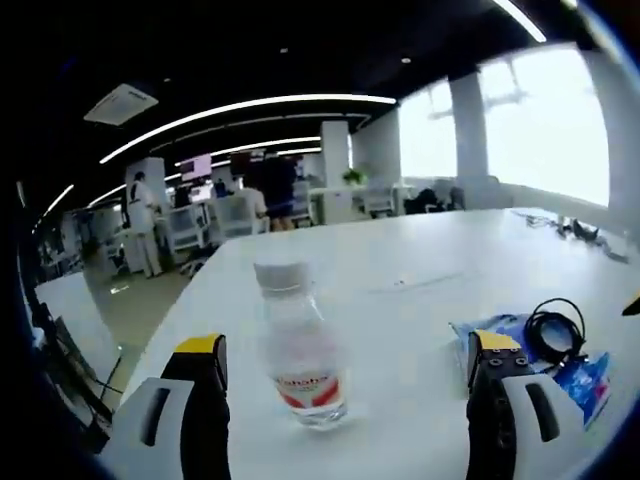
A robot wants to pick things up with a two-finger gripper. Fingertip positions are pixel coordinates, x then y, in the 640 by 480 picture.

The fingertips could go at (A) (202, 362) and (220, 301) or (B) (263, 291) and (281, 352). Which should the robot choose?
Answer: B

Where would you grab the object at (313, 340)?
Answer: [[241, 323], [341, 298]]

